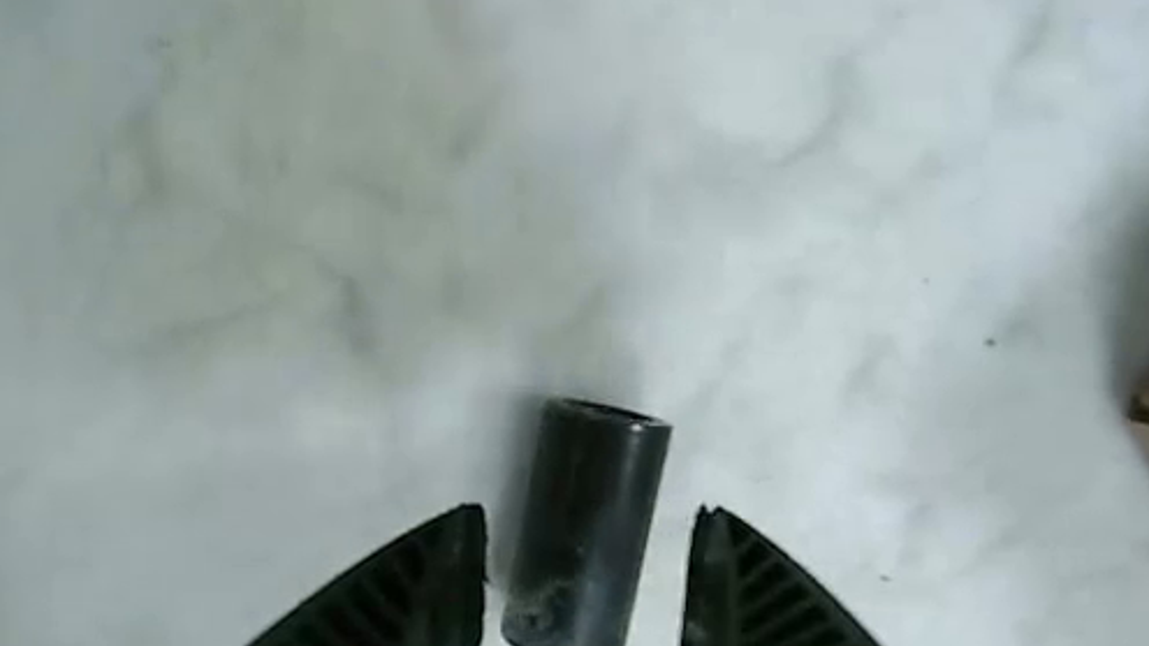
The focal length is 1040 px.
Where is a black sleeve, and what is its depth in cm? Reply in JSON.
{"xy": [584, 526], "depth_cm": 13.6}
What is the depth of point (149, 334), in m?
0.135
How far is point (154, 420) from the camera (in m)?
0.136
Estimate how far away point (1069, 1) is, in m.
0.151
